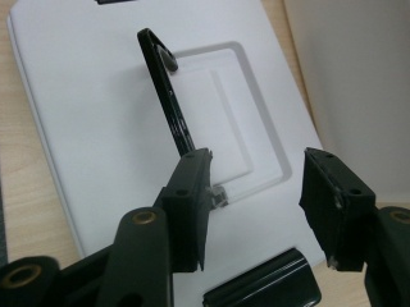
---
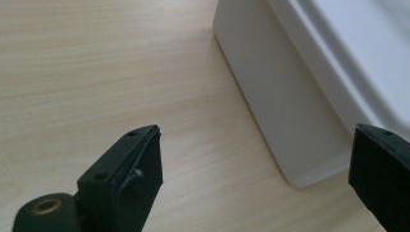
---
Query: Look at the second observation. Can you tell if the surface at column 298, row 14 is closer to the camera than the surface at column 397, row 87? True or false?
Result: false
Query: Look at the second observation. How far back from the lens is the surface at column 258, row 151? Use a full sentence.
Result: The camera sees the surface at column 258, row 151 at a depth of 10.6 inches.
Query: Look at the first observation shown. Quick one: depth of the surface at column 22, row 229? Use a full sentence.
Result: The surface at column 22, row 229 sits 7.1 inches from the camera.
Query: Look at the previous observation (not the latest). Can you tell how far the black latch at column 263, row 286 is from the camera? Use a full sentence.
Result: The camera is separated from the black latch at column 263, row 286 by 6.5 inches.
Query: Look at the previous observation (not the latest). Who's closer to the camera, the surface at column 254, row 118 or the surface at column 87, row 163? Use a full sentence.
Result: Looking at the surface at column 254, row 118 and the surface at column 87, row 163, the camera sits closer to the surface at column 87, row 163.
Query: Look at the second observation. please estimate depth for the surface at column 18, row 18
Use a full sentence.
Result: The camera is separated from the surface at column 18, row 18 by 11.4 inches.
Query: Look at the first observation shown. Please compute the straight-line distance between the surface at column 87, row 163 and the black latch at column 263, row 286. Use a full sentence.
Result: Measured in 3D, the distance from the surface at column 87, row 163 to the black latch at column 263, row 286 is 5.0 inches.
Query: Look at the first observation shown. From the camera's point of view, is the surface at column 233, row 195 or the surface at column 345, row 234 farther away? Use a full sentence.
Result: Of the surface at column 345, row 234 and the surface at column 233, row 195, the more remote from the camera is the surface at column 233, row 195.
